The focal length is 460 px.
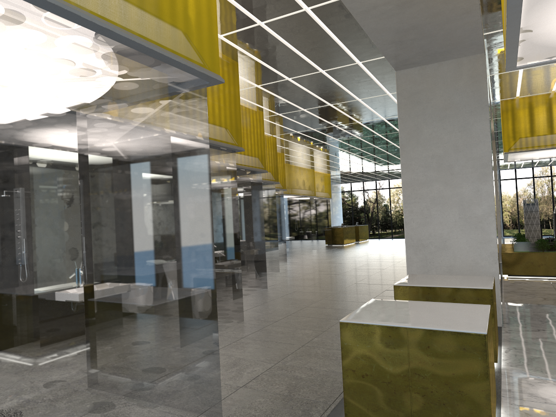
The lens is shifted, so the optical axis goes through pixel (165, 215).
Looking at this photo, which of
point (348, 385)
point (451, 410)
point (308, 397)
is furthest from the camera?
point (308, 397)

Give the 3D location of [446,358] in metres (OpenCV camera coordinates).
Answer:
(2.61, 1.33, 4.33)

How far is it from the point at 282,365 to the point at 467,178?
5.68 meters

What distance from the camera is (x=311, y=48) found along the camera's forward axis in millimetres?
9920

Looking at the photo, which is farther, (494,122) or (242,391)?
(494,122)

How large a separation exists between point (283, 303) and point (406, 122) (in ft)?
17.8

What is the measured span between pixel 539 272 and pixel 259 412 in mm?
14692

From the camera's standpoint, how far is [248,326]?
32.5ft

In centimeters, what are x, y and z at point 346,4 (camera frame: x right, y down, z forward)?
(267, -310, 679)

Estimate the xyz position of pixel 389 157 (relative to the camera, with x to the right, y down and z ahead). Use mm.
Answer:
(13871, -3617, 28715)

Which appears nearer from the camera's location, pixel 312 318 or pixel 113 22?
pixel 113 22

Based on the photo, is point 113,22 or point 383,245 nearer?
point 113,22

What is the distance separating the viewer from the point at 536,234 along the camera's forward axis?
16793 mm

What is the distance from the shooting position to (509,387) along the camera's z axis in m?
5.87

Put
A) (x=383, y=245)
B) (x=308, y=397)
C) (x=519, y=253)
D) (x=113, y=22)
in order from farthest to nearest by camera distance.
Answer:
(x=383, y=245), (x=519, y=253), (x=308, y=397), (x=113, y=22)

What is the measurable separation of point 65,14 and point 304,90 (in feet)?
35.8

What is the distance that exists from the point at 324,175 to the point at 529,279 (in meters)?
22.6

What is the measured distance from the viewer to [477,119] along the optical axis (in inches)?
362

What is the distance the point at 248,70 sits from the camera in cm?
1124

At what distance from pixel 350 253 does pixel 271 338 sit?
73.0 ft

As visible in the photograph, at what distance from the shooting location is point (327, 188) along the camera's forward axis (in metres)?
37.3

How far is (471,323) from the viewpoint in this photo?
4.51 m

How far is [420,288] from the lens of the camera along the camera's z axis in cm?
709
